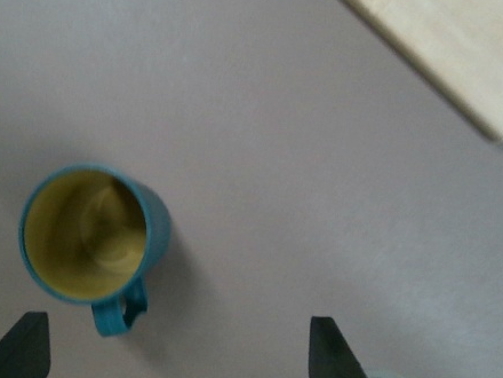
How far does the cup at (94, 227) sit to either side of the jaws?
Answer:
8.2 centimeters to the left
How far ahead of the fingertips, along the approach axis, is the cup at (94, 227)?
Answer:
roughly 19.4 centimeters
